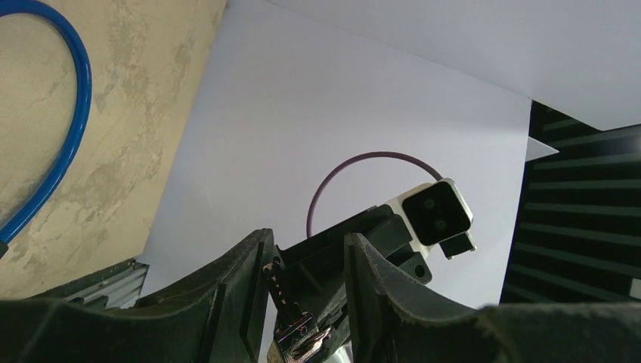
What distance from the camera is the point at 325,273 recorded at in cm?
20.2

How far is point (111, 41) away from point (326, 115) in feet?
1.78

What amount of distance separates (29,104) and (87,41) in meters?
0.10

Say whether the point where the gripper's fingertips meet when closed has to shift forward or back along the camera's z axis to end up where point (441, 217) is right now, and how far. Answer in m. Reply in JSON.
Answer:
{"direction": "forward", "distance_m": 0.100}

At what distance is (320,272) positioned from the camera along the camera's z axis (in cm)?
20.2

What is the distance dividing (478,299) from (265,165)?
0.67 m

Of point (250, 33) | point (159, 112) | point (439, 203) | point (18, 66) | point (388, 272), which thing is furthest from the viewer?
point (250, 33)

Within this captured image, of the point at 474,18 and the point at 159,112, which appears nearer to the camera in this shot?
the point at 159,112

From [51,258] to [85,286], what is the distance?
5.58 inches

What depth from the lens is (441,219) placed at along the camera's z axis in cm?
24.9

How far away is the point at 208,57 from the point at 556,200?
250.3cm

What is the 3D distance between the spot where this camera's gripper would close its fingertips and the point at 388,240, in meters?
0.08

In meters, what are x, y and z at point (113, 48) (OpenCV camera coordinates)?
(-0.260, -0.166, 0.392)

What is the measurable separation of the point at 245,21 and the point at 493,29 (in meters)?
0.61

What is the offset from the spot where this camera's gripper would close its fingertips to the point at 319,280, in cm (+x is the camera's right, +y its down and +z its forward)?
(0.4, 3.3, 4.6)

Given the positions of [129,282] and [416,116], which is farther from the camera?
[416,116]

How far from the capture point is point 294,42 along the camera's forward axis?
2.850 ft

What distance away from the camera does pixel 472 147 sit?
0.92 metres

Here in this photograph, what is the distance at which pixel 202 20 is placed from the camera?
2.182 ft

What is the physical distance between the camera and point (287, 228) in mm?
819

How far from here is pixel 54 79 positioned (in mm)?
314

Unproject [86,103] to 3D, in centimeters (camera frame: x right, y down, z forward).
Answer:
(-26.7, -8.9, 35.8)

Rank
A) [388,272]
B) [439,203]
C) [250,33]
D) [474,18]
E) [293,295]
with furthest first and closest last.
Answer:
[250,33]
[474,18]
[439,203]
[293,295]
[388,272]

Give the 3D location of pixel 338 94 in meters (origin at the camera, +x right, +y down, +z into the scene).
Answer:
(0.034, -0.242, 0.873)

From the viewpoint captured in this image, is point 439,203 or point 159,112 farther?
point 159,112

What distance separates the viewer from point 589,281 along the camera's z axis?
6.670 feet

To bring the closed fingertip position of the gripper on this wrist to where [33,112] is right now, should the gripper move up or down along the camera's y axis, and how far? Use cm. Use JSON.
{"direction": "up", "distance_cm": 9.2}
